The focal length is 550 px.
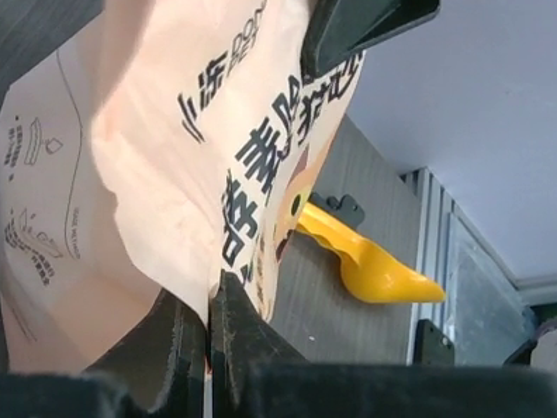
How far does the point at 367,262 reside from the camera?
496mm

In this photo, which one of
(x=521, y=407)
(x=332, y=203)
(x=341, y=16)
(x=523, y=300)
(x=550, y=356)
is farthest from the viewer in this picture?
(x=523, y=300)

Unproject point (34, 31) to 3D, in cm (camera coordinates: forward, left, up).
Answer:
(33.6, 15.6, 11.3)

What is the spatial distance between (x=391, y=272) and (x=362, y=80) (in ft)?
0.829

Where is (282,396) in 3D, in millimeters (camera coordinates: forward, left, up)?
(34, 0, -11)

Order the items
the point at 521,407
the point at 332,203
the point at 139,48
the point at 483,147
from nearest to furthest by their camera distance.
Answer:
the point at 521,407 → the point at 139,48 → the point at 332,203 → the point at 483,147

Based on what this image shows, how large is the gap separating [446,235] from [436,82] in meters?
0.205

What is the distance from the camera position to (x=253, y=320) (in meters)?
0.102

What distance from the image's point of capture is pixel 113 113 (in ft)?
0.388

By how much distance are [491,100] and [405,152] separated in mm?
124

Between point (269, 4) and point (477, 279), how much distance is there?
0.677 m

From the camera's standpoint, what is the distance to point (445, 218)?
2.448 ft

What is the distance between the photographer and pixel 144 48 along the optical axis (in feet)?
0.408

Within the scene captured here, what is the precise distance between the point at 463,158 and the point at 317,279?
1.056ft

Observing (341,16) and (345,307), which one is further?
(345,307)

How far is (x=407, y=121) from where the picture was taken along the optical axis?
689 millimetres

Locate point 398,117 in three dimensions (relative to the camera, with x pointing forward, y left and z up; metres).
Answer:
(0.687, -0.143, 0.110)

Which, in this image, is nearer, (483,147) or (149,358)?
(149,358)

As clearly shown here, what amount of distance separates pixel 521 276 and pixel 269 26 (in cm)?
81.2

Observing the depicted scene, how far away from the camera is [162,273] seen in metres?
0.114

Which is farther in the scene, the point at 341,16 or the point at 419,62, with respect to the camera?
the point at 419,62

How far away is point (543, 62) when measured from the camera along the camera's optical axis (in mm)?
597

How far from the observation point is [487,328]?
757 mm
